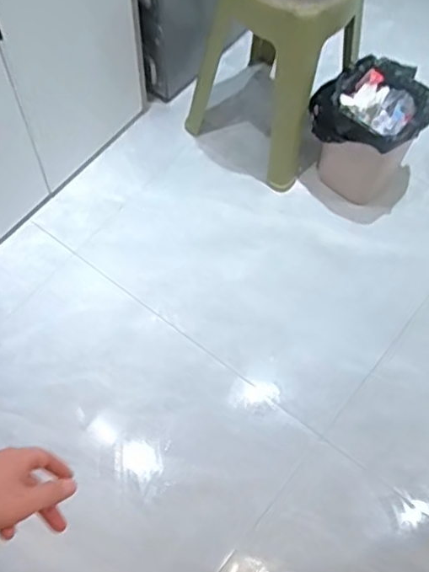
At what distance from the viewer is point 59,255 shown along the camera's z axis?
1694 millimetres

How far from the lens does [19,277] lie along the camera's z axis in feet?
5.374

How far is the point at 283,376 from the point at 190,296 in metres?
0.350

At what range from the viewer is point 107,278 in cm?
168.4

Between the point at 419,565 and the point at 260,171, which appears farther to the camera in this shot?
the point at 260,171

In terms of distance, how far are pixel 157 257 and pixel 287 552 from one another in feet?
2.887

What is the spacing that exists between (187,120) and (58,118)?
0.432 metres

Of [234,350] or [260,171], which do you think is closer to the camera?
[234,350]

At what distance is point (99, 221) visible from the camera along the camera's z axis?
176.9 centimetres

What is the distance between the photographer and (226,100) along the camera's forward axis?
197.3 cm

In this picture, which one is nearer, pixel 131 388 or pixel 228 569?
pixel 228 569

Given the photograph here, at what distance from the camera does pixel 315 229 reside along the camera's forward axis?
1790 mm

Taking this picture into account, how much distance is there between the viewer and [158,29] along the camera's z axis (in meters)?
1.865

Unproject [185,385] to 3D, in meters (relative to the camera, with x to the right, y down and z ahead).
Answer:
(-0.077, 0.262, 1.537)

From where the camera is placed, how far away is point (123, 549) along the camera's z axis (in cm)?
130.5

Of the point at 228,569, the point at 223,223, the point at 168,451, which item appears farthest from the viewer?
the point at 223,223

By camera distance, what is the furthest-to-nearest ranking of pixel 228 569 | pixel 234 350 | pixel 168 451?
pixel 234 350, pixel 168 451, pixel 228 569

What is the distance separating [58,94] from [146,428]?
91.5 cm

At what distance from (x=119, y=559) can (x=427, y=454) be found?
0.794 metres

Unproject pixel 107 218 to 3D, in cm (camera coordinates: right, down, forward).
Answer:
(-31.1, -18.8, 178.4)

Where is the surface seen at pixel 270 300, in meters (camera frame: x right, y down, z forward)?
(0.156, 0.045, 1.668)

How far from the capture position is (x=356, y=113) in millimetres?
1594

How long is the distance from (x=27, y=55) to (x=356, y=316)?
3.452 feet
